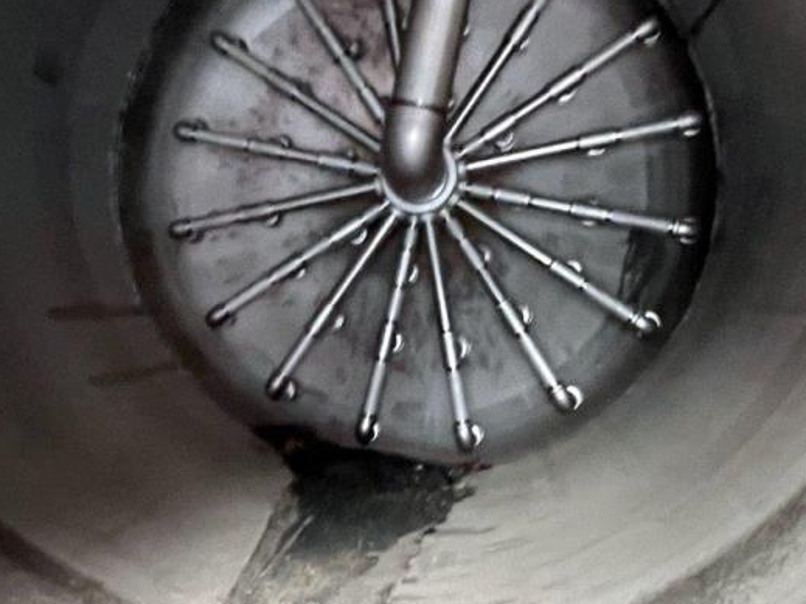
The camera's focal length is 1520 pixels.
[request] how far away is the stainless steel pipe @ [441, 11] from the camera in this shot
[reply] 349.9 cm.
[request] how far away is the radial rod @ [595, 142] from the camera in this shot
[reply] 395.6 cm.
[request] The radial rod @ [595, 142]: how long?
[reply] 62.6 cm.
